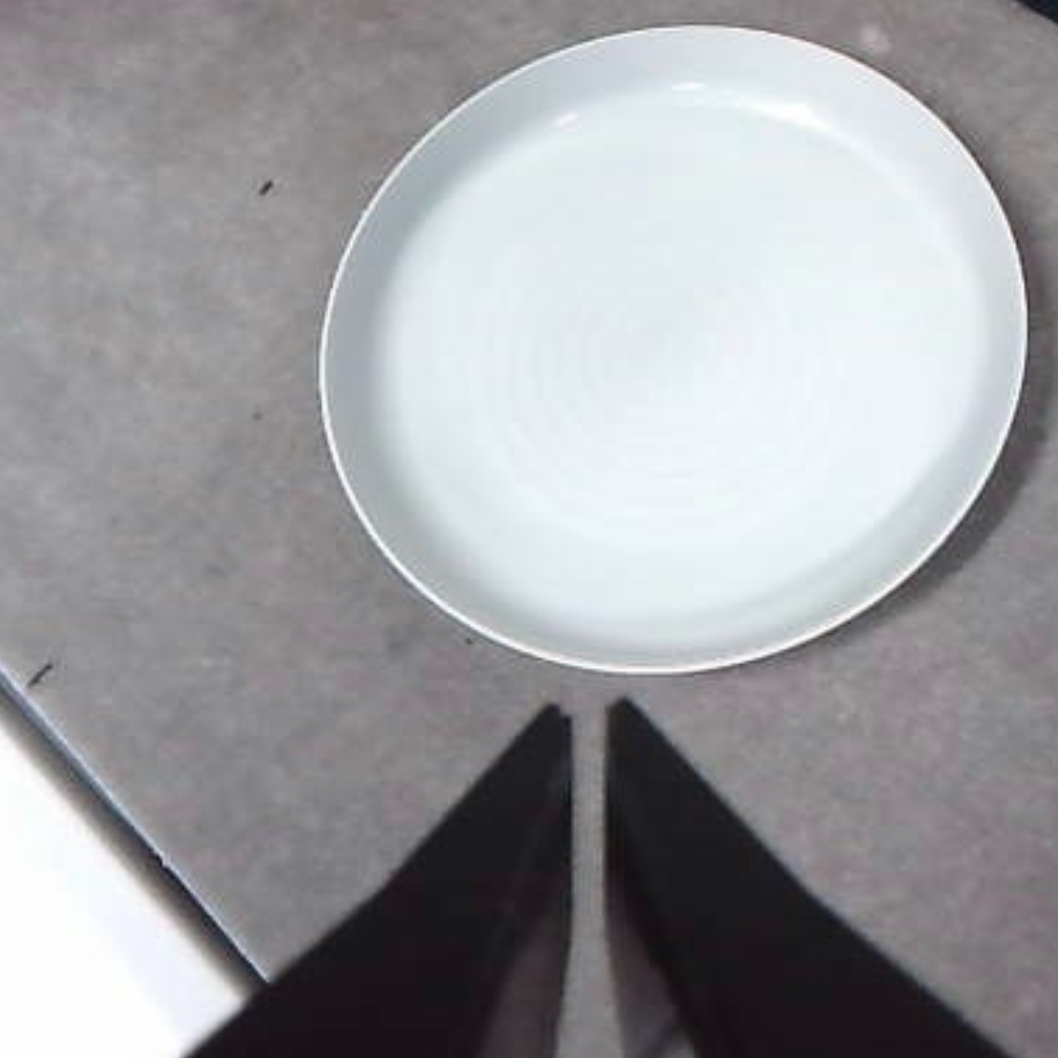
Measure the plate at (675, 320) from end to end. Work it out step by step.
Actual size ≈ 18.4 cm
Edges: (323, 349), (1023, 349)
Size in pixels = 1023 - 323 = 700 px
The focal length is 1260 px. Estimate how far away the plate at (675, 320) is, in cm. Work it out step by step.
Depth = focal length · actual size / size in pixels = 1260 · 18.4 / 700 = 33.1 cm
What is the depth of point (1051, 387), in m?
0.324
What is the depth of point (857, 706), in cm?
30.6
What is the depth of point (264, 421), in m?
0.365
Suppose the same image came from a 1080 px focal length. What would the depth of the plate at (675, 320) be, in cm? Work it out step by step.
Depth = focal length · actual size / size in pixels = 1080 · 18.4 / 700 = 28.4 cm
